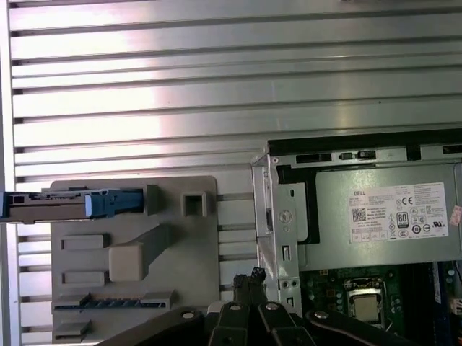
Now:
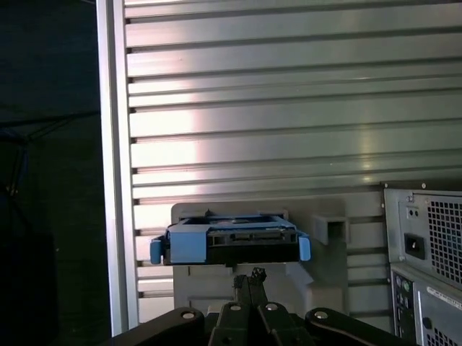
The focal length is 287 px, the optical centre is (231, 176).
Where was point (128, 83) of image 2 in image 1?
[11, 66]
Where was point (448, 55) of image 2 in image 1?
[318, 41]
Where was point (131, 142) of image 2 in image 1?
[14, 122]
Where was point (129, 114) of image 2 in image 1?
[13, 95]
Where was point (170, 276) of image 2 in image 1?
[50, 251]
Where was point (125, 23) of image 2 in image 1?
[9, 8]
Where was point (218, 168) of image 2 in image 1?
[97, 147]
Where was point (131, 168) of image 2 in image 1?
[14, 147]
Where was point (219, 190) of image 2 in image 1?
[98, 168]
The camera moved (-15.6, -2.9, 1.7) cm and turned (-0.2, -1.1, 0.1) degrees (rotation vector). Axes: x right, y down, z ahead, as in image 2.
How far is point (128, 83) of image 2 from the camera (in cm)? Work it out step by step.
Match in image 1: (11, 66)
Lens distortion: small
With the camera's turn undone = (11, 66) rotated by (0.2, 1.1, -0.1) degrees = (19, 67)
Shift in x = 19 − 128 = -109 px
Pixels from centre = 19 − 231 = -212 px
Depth = (focal length × move right − pixels from centre × move ahead) / shift = (287 × (-15.6) − (-212) × 1.7) / (-109) = (-4477.2 − (-360.4)) / (-109) = -4116.8 / (-109) = 37.8 cm
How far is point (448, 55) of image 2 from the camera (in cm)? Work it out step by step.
Match in image 1: (318, 41)
Lens distortion: small
With the camera's turn undone = (318, 41) rotated by (0.2, 1.1, -0.1) degrees = (324, 39)
Shift in x = 324 − 448 = -124 px
Pixels from centre = 324 − 231 = 93 px
Depth = (focal length × move right − pixels from centre × move ahead) / shift = (287 × (-15.6) − 93 × 1.7) / (-124) = (-4477.2 − 158.1) / (-124) = -4635.3 / (-124) = 37.4 cm
